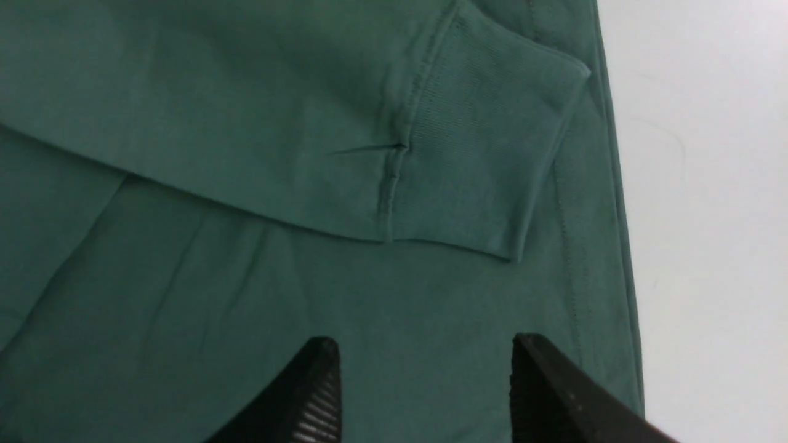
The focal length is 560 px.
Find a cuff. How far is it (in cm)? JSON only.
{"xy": [505, 83], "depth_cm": 22.3}
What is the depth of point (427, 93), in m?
0.228
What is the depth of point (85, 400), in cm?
29.4
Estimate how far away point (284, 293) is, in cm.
26.1
